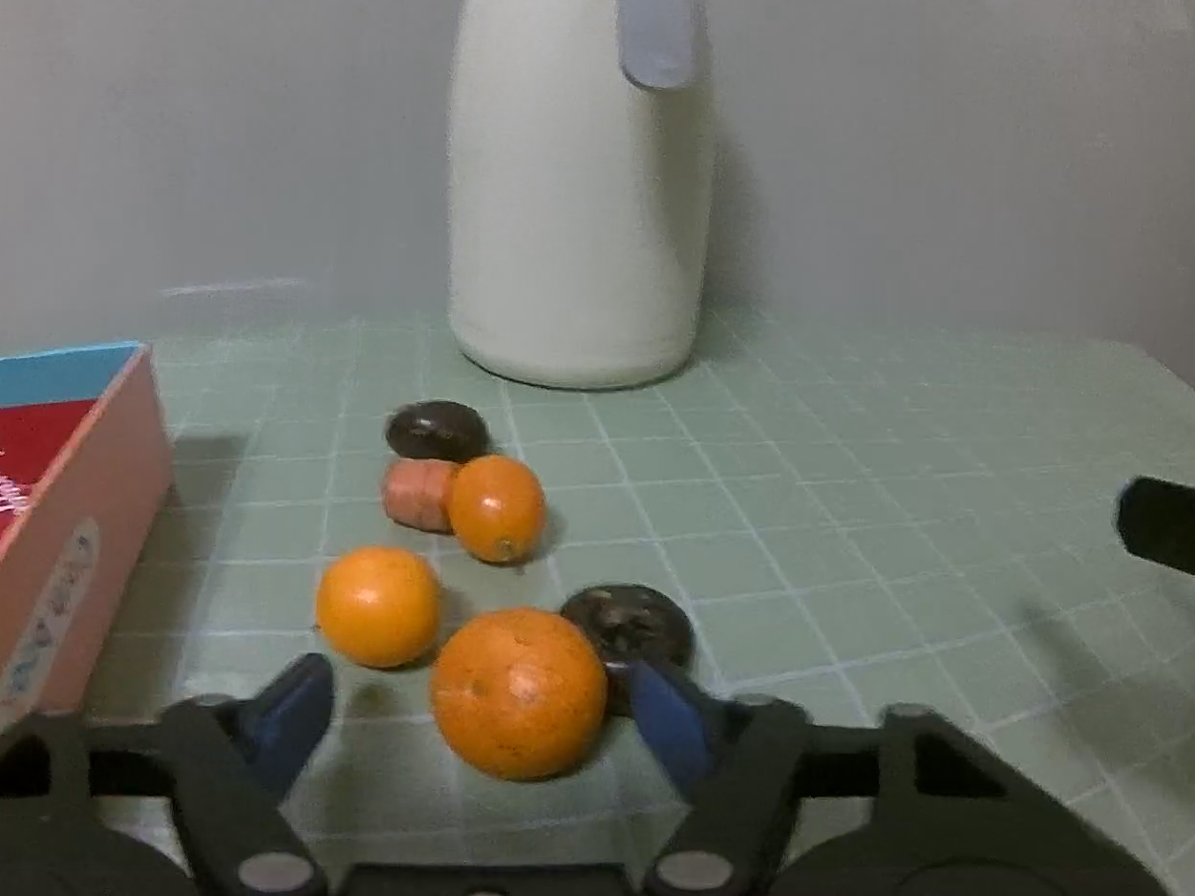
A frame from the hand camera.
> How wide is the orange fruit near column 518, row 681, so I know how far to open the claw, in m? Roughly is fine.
approx. 0.04 m
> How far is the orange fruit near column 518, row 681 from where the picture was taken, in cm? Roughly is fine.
approx. 14 cm
